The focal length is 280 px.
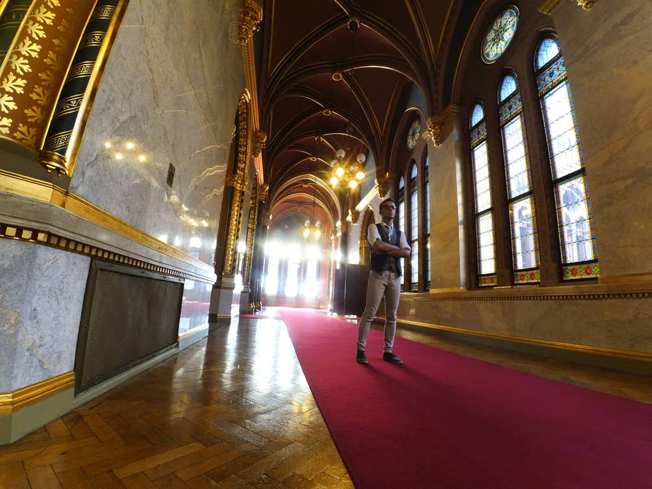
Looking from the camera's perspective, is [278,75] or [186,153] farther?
[278,75]

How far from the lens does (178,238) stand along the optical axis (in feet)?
9.00

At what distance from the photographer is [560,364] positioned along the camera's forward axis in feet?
11.1

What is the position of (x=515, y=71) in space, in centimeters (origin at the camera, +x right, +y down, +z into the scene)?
(374, -341, 550)

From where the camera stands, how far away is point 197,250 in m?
3.50

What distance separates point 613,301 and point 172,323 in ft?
16.3

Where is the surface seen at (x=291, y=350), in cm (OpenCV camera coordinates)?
(-42, 127, 335)

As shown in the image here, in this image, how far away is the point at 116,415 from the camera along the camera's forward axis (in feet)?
4.25

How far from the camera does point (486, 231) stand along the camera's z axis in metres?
6.04

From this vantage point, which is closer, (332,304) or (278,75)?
(278,75)

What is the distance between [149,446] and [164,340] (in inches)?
69.9

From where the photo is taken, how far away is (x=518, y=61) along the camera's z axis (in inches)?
214

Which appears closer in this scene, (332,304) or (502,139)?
(502,139)

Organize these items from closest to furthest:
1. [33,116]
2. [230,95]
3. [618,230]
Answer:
[33,116] → [618,230] → [230,95]

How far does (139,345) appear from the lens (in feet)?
6.81

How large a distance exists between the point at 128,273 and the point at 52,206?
797mm

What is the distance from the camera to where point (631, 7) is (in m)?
3.30

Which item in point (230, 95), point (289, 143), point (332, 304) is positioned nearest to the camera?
point (230, 95)

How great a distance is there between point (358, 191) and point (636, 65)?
39.8ft

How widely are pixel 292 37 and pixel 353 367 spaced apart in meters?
9.25

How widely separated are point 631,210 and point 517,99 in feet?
11.4

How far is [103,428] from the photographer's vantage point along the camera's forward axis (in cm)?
117

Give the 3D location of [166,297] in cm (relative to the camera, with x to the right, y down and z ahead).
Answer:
(-147, 49, 257)
